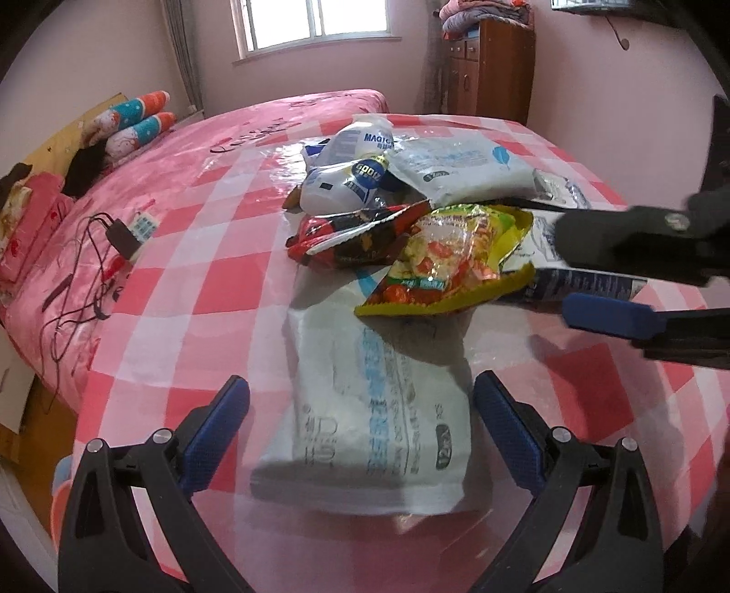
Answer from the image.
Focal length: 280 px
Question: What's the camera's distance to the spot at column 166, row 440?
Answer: Around 2.4 inches.

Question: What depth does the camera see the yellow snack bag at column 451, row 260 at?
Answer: Around 4.9 inches.

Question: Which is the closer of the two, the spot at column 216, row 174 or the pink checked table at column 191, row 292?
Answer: The pink checked table at column 191, row 292.

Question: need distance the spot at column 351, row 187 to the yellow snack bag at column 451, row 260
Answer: Around 3.5 inches.

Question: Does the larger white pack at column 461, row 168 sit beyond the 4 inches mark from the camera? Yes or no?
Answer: Yes.

